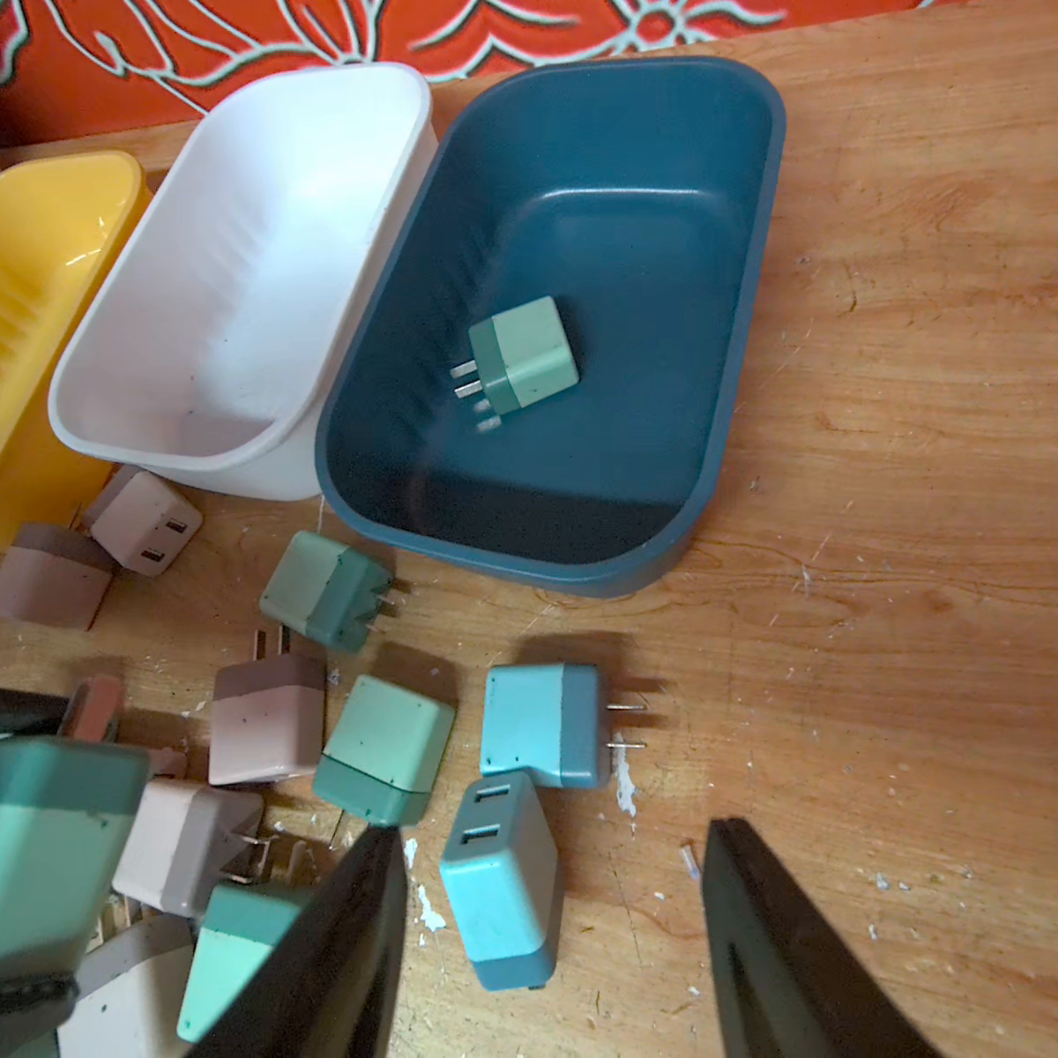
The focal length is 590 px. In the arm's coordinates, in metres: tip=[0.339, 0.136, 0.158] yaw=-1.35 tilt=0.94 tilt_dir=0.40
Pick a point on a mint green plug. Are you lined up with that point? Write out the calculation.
Mint green plug: at (380, 762)
Going straight down, the gripper lands at: (645, 838)
Error right in the image: about -0.098 m
Error up in the image: about 0.023 m
Image right, in the arm's axes = (cos(yaw), sin(yaw)) = (cos(-1.35), sin(-1.35)) = (0.219, -0.976)
Image up, in the arm's axes = (-sin(yaw), cos(yaw)) = (0.976, 0.219)
Move = error right * image right + error up * image up = -0.098 * (0.219, -0.976) + 0.023 * (0.976, 0.219) = (0.001, 0.101) m
New position = tip + move = (0.339, 0.136) + (0.001, 0.101) = (0.340, 0.237) m
Length of the move = sqrt(0.001^2 + 0.101^2) = 0.101 m
Lined up (within 0.02 m)? 0.101 >= 0.02, so no
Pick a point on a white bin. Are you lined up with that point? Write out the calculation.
White bin: at (215, 332)
Going straight down, the gripper lands at: (645, 838)
Error right in the image: about -0.259 m
Error up in the image: about 0.267 m
Image right, in the arm's axes = (cos(yaw), sin(yaw)) = (cos(-1.35), sin(-1.35)) = (0.219, -0.976)
Image up, in the arm's axes = (-sin(yaw), cos(yaw)) = (0.976, 0.219)
Move = error right * image right + error up * image up = -0.259 * (0.219, -0.976) + 0.267 * (0.976, 0.219) = (0.204, 0.311) m
New position = tip + move = (0.339, 0.136) + (0.204, 0.311) = (0.543, 0.447) m
Length of the move = sqrt(0.204^2 + 0.311^2) = 0.372 m
Lined up (within 0.02 m)? 0.372 >= 0.02, so no
